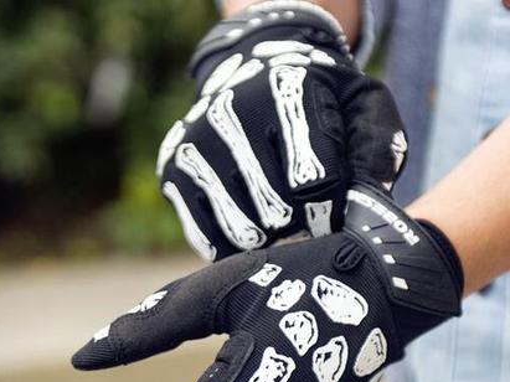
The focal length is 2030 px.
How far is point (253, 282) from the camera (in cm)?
94.7
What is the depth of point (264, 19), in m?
1.080
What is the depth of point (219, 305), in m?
0.947
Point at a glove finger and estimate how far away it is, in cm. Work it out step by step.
Position in the image: (169, 315)
Edges: (77, 367), (263, 258)
Apparent span = sqrt((263 - 77)**2 + (367 - 258)**2) = 216 px
True span ~ 10.1 cm
Depth = focal length * true span / apparent span = 2030 * 10.1 / 216 = 94.9 cm
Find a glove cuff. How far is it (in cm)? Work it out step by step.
Position in the image: (406, 254)
Edges: (350, 190), (459, 313)
Apparent span = sqrt((459 - 350)**2 + (313 - 190)**2) = 164 px
True span ~ 7.8 cm
Depth = focal length * true span / apparent span = 2030 * 7.8 / 164 = 96.5 cm
